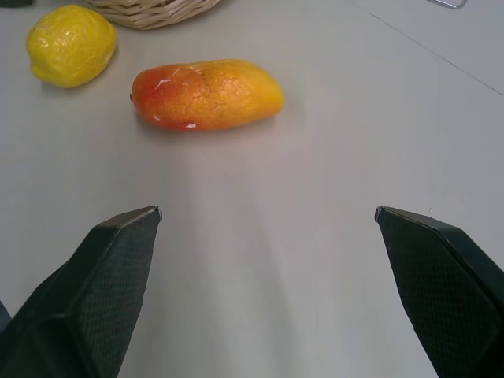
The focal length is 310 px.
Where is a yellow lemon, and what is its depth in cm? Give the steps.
Position in the image: (71, 43)
Opposite edges: (38, 77), (100, 15)
Span in pixels = sqrt((100 - 38)**2 + (77 - 15)**2) = 88 px
True span ~ 7.2 cm
Distance from the camera = focal length * true span / span in pixels = 310 * 7.2 / 88 = 25.4 cm
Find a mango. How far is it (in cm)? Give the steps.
Position in the image: (213, 94)
Opposite edges: (132, 101), (281, 90)
Span in pixels = sqrt((281 - 132)**2 + (101 - 90)**2) = 149 px
True span ~ 10.8 cm
Distance from the camera = focal length * true span / span in pixels = 310 * 10.8 / 149 = 22.5 cm
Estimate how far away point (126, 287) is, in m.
0.073
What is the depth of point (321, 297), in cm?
19.9
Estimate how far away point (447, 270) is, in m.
0.067
